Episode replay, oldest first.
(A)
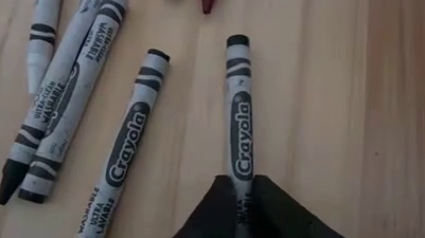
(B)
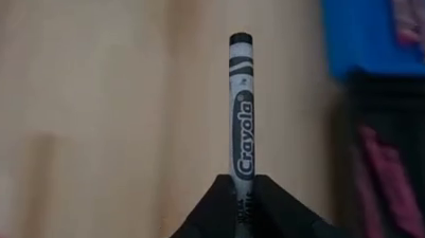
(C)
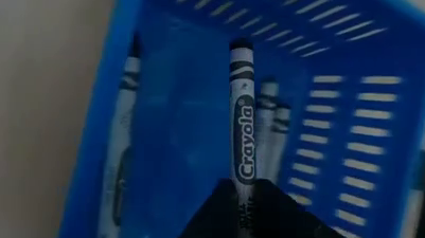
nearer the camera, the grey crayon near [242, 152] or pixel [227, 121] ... The grey crayon near [242, 152]
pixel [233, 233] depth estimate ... 6.9 centimetres
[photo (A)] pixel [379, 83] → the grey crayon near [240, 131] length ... 4.3 centimetres
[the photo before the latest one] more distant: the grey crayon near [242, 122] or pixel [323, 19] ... Pixel [323, 19]
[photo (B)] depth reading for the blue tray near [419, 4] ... 28.2 centimetres
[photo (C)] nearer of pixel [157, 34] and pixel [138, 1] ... Pixel [138, 1]
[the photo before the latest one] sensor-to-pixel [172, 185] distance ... 23.3 centimetres
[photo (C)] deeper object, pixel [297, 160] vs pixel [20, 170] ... Pixel [297, 160]
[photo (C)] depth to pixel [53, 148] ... 12.0 centimetres
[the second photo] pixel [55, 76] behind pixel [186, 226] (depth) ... 16.6 centimetres
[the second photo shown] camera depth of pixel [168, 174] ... 23.4 centimetres
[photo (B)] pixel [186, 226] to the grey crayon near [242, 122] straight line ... 4.0 centimetres
